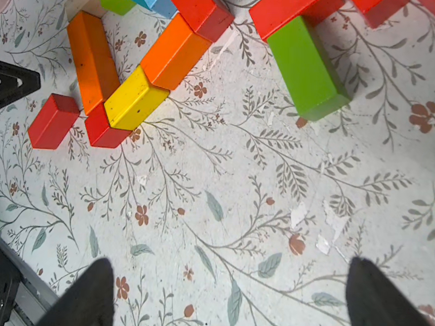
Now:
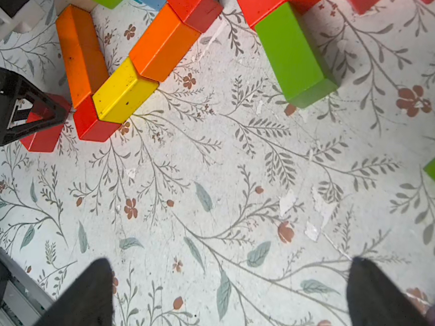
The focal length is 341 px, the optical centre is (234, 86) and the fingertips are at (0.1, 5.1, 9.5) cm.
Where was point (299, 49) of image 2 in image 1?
[312, 63]
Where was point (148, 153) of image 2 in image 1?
[159, 160]
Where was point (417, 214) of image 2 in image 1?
[430, 231]
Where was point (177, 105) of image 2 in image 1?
[188, 113]
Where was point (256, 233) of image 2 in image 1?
[267, 244]
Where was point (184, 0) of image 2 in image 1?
[196, 10]
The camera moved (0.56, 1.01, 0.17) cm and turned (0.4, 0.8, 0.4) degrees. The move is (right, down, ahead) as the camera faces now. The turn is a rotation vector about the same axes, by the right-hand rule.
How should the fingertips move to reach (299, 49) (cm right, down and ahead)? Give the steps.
Same point in image 1: (312, 63)
Lens distortion: small, but non-square pixels can throw off triangulation
Depth by eye ≈ 22.2 cm
Right of the camera ≈ 4.2 cm
Down from the camera ≈ -2.2 cm
From the fingertips = (right, down, depth) - fingertips = (4.2, -2.2, 22.2) - (0.1, 5.1, 9.5) = (4.1, -7.3, 12.7) cm
Between the fingers? no
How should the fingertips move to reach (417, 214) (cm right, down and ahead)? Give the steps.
Same point in image 1: (430, 231)
Lens distortion: small
Corrected for the turn = (430, 231) rotated by (-0.4, -0.8, -0.4) degrees = (425, 231)
Parallax in y = 231 - 214 = 17 px
Pixels from centre = 231 - 86 = 145 px
Depth = (focal length × move down - pixels from centre × move ahead) / parallax = (341 × 1.01 - 145 × 0.17) / 17 = (344.41 - 24.65) / 17 = 319.76 / 17 = 18.8 cm
Right of the camera ≈ 10.1 cm
Down from the camera ≈ 6.6 cm
From the fingertips = (right, down, depth) - fingertips = (10.1, 6.6, 18.8) - (0.1, 5.1, 9.5) = (10.0, 1.5, 9.3) cm
Between the fingers? no
